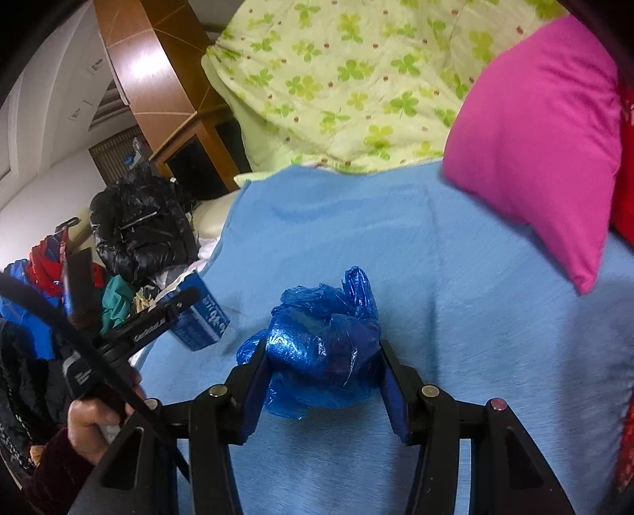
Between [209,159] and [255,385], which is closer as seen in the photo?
[255,385]

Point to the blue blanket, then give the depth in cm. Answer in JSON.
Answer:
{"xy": [456, 277], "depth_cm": 22.7}

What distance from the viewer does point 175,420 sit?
0.062 meters

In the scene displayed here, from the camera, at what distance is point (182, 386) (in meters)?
0.283

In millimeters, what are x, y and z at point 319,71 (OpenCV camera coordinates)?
(-8, -750, 638)

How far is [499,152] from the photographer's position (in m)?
0.205

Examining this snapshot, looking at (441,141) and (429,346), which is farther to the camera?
(441,141)

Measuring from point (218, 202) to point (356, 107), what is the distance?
1.968ft

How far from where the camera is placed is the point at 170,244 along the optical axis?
24.59 inches

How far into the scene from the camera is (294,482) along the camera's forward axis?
14.6 cm

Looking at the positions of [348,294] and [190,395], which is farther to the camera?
[190,395]

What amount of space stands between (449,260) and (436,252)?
0.073 ft

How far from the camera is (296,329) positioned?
0.109 meters

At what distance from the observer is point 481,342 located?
16.8 centimetres

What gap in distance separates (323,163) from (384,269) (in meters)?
0.465

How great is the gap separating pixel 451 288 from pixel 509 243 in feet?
0.337

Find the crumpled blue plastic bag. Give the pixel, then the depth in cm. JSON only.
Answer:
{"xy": [323, 349], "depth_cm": 10.0}

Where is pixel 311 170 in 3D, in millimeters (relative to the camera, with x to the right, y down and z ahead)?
(-27, -286, 596)

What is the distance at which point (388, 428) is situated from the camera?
0.153m
